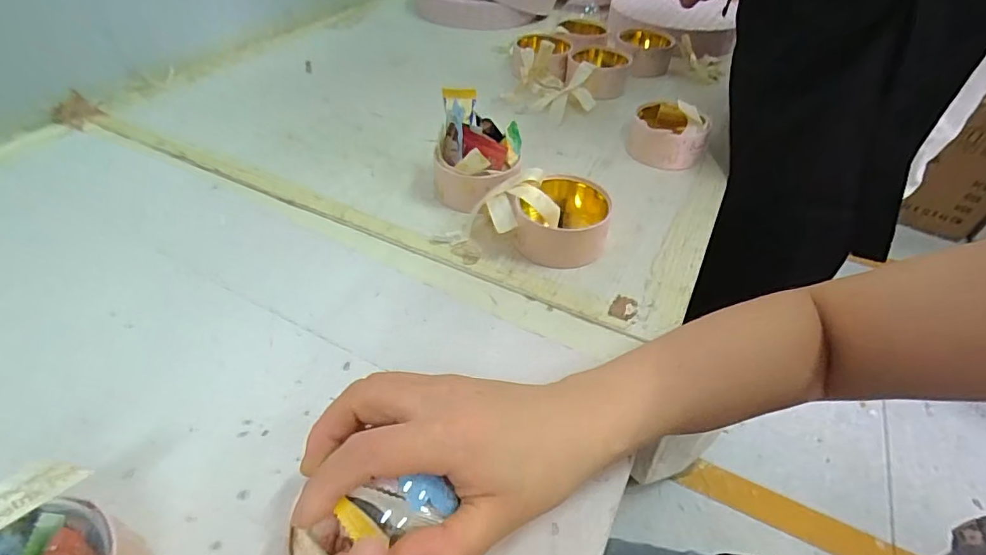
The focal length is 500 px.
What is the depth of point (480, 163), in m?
0.436
